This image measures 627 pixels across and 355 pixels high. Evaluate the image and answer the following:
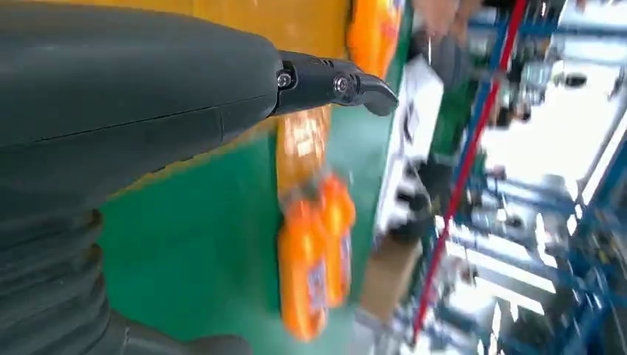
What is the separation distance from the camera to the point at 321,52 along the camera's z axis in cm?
42.5
